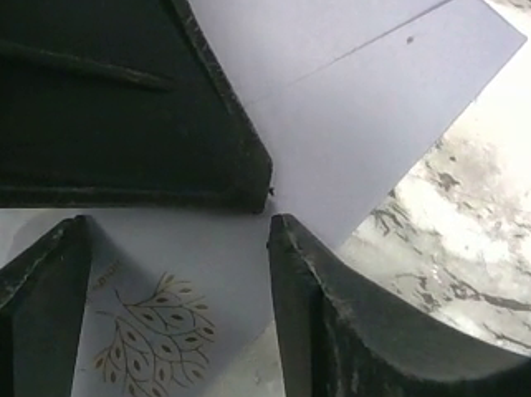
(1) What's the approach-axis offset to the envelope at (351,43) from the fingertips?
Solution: 3.3 centimetres
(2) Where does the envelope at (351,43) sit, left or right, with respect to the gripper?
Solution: right
